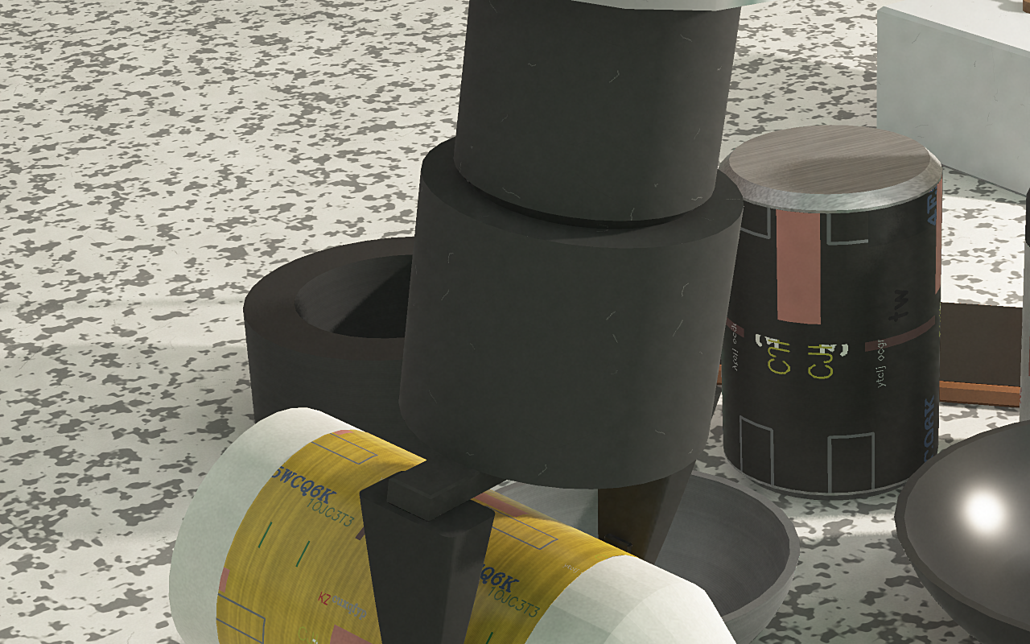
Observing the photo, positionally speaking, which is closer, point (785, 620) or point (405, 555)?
point (405, 555)

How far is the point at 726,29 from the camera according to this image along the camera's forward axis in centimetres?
48.5

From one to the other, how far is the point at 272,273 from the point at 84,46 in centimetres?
48.0

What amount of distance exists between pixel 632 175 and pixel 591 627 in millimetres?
100

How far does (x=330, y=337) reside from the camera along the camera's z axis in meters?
0.874

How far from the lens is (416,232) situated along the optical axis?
51.2cm

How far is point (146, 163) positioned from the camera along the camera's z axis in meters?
1.191

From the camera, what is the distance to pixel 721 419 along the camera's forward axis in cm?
90.8

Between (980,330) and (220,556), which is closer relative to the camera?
(220,556)

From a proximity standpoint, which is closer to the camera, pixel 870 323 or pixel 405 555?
pixel 405 555

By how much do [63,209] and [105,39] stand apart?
0.859ft

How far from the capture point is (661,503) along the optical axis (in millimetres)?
568

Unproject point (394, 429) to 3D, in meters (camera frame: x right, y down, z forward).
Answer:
(-0.041, 0.037, 0.864)

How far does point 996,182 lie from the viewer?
3.610 feet

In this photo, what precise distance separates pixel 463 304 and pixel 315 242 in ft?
1.953

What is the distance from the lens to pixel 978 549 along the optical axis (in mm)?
781

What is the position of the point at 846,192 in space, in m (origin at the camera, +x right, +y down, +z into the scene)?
(0.105, -0.041, 0.803)
